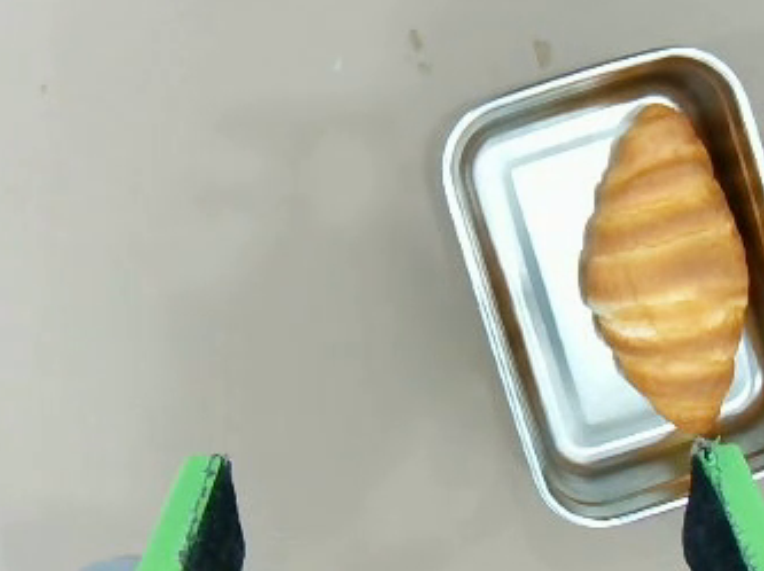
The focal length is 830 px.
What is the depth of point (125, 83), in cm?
38.1
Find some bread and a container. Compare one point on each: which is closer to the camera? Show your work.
Bread: pixel (661, 267), depth ≈ 33.1 cm
Container: pixel (524, 161), depth ≈ 36.9 cm
Comparison: 33.1 < 36.9
Answer: bread
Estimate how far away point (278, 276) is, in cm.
38.5
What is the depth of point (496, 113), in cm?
32.4
